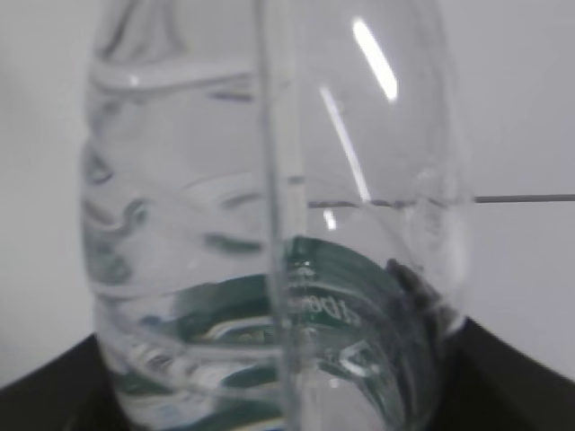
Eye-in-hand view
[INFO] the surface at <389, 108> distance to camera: 33 cm
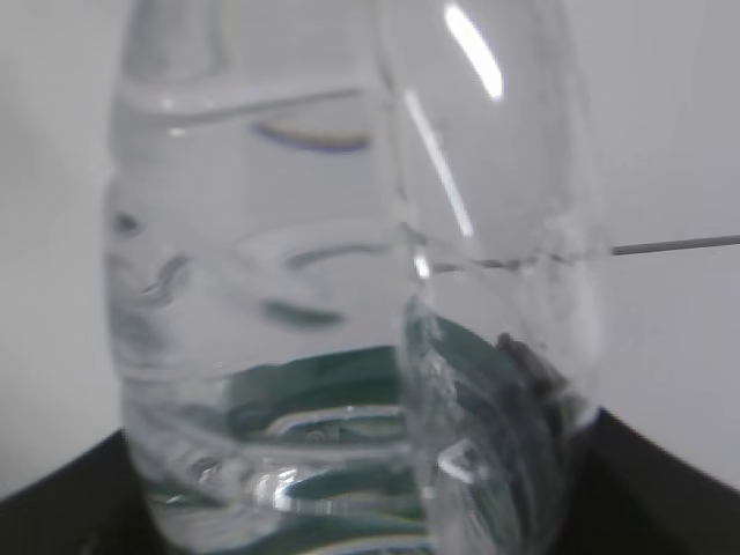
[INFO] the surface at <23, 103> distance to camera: 25 cm
